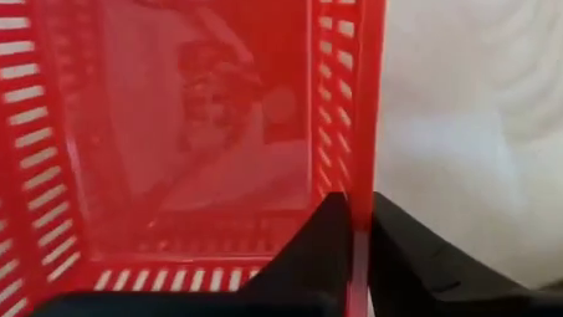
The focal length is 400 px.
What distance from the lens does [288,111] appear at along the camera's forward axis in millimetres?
144

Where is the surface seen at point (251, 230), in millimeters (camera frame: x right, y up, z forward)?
(-11, -28, 161)

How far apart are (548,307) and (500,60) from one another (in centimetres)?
12.0

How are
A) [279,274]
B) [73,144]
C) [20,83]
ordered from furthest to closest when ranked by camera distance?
[73,144], [20,83], [279,274]

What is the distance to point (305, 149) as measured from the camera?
0.15 metres

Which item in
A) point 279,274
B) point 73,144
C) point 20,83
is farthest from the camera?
point 73,144

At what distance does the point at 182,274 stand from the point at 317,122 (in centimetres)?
7.7

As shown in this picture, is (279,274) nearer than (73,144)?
Yes

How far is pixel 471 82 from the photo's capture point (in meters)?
0.14

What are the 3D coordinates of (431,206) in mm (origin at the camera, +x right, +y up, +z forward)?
(59, -19, 155)

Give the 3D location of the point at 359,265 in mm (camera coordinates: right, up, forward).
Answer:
(17, -23, 87)

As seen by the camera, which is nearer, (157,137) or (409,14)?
(409,14)

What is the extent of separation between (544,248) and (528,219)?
0.02 m

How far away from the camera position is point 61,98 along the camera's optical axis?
14.1cm

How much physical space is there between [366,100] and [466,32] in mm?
77

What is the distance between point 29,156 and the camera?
13.1cm

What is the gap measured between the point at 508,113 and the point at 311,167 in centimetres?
7.4

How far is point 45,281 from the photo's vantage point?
0.455 ft

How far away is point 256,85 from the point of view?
0.14 meters

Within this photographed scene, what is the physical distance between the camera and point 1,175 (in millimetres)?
122

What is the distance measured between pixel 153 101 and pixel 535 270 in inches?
6.55

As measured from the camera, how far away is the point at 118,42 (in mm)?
135

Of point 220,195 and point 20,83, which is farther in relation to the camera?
point 220,195
